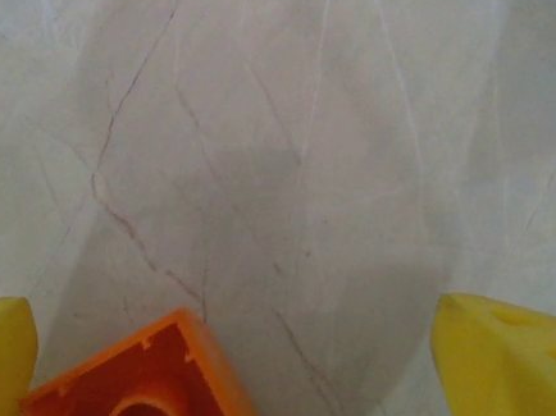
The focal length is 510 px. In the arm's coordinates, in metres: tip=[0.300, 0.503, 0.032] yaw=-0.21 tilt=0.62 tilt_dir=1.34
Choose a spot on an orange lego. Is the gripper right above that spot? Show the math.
Orange lego: pixel (167, 384)
Going straight down, the gripper lands at: (231, 309)
Error right in the image ≈ -0.012 m
Error up in the image ≈ -0.010 m
Image right, in the arm's axes = (cos(yaw), sin(yaw)) = (cos(-0.21), sin(-0.21)) = (0.978, -0.208)
Image up, in the arm's axes = (-sin(yaw), cos(yaw)) = (0.208, 0.978)
Move = error right · image right + error up · image up = -0.012 · (0.978, -0.208) + (-0.010) · (0.208, 0.978) = (-0.014, -0.007) m
Goal = tip + move = (0.300, 0.503) + (-0.014, -0.007) = (0.286, 0.496) m
Length of the move = √((-0.014)² + (-0.007)²) = 0.016 m
Lined up (within 0.02 m)? 0.016 < 0.02, so yes
